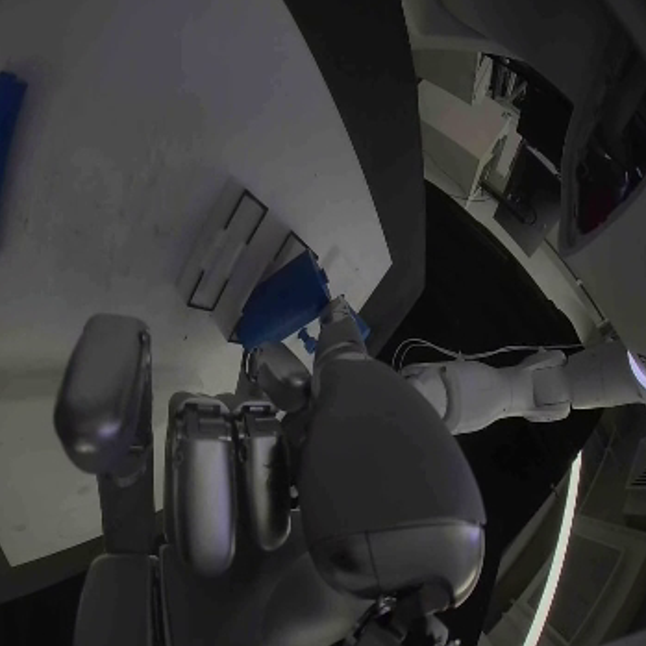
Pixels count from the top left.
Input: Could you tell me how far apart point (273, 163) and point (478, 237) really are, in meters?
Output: 1.509 meters.
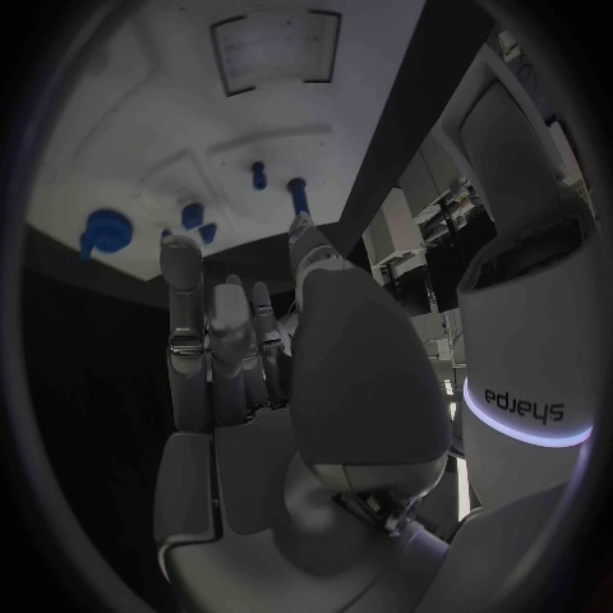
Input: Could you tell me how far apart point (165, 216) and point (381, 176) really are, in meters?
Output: 0.281 meters.
